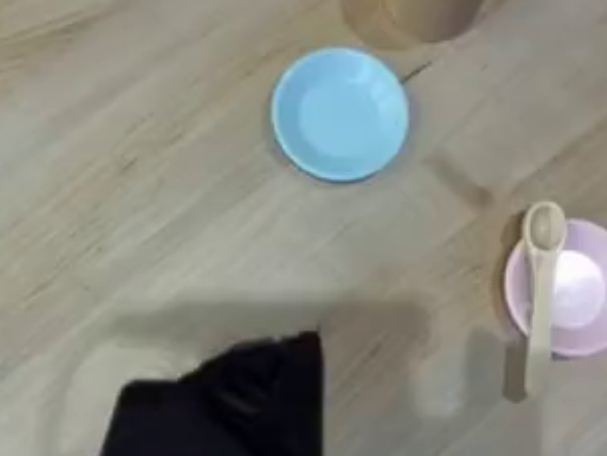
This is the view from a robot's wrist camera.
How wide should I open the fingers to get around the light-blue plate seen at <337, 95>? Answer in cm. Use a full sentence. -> A gripper closing on the light-blue plate seen at <337, 95> needs an opening of about 7.8 cm.
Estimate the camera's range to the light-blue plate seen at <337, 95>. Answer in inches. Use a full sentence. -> In camera coordinates, the light-blue plate seen at <337, 95> has a depth of 17.0 in.
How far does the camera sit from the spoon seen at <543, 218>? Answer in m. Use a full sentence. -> The distance between the lens and the spoon seen at <543, 218> is 0.423 m.
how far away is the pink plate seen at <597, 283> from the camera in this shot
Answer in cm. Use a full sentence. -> The distance between the lens and the pink plate seen at <597, 283> is 42.9 cm.
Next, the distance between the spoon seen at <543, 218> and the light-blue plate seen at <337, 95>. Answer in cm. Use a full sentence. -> Taking depth into account, the spoon seen at <543, 218> and the light-blue plate seen at <337, 95> are 13.9 cm apart.
